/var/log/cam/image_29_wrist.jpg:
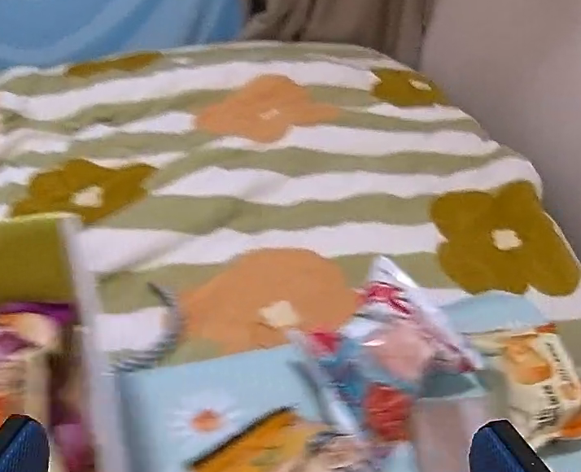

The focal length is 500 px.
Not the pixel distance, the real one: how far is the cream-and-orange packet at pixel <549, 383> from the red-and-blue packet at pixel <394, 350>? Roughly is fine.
approx. 135 mm
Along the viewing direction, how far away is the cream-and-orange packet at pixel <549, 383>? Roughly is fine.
approx. 333 mm
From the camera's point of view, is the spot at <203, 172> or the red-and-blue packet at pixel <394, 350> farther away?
the spot at <203, 172>
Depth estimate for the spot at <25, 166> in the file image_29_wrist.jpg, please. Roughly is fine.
approx. 833 mm
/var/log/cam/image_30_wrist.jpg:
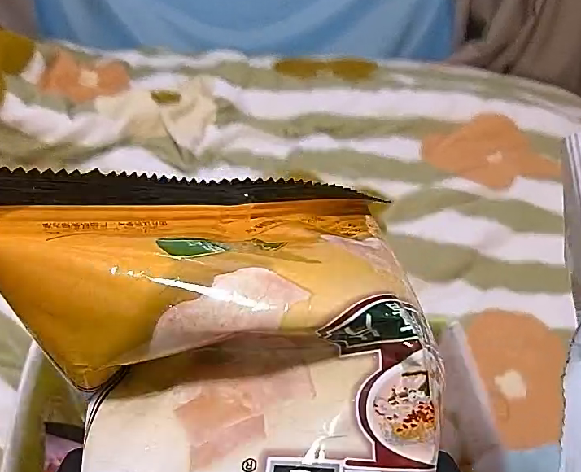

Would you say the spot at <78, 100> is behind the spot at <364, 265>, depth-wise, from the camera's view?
yes
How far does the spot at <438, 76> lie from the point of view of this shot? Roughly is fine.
approx. 1125 mm
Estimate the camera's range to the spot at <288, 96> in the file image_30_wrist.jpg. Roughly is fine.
approx. 1008 mm
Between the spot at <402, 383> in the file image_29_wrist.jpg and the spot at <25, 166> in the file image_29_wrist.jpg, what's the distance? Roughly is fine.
approx. 802 mm
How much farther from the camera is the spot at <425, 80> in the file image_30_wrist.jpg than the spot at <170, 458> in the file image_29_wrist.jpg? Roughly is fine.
769 mm
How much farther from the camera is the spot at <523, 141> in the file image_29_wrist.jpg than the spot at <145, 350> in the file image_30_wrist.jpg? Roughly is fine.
1054 mm
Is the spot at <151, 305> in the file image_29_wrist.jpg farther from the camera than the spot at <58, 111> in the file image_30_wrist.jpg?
no
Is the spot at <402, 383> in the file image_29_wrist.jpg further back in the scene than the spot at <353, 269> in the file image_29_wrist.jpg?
no
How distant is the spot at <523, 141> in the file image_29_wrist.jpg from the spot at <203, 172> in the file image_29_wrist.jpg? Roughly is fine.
approx. 797 mm
